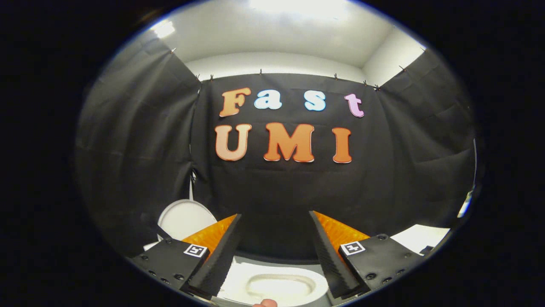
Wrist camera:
Operator: If I'm looking through this camera, how far away is the surface at (325,73)?
Robot: Approx. 158.9 centimetres
Operator: Straight-line distance, the surface at (369,193) to the surface at (164,152)?
Robot: Approx. 179.5 centimetres
Operator: Is the surface at (164,152) further back in the scene than the surface at (369,193)? Write 1 for yes and 0 for no.
Robot: 0
